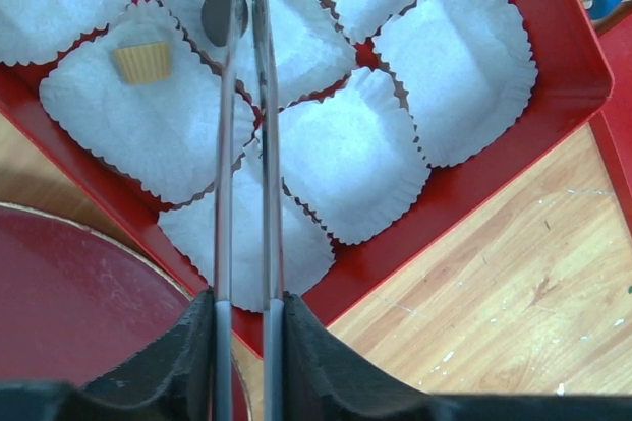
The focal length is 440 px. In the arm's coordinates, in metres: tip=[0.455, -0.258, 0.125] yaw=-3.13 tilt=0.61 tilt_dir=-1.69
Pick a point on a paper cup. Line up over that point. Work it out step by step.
Paper cup: at (303, 46)
Spot straight below the gripper: (235, 229)
Offset right in the image ≈ 0.033 m
Offset up in the image ≈ 0.093 m
Image right, in the arm's axes = (cos(yaw), sin(yaw)) = (cos(-3.13), sin(-3.13)) = (-1.000, -0.012)
Image up, in the arm's axes = (-sin(yaw), cos(yaw)) = (0.012, -1.000)
Move = offset right · image right + offset up · image up = 0.033 · (-1.000, -0.012) + 0.093 · (0.012, -1.000) = (-0.032, -0.093) m
Target = tip + move = (0.455, -0.258) + (-0.032, -0.093) = (0.423, -0.351) m
Length of the move = √((-0.032)² + (-0.093)²) = 0.098 m
Already lined up (within 0.02 m)? 0.098 ≥ 0.02, so no
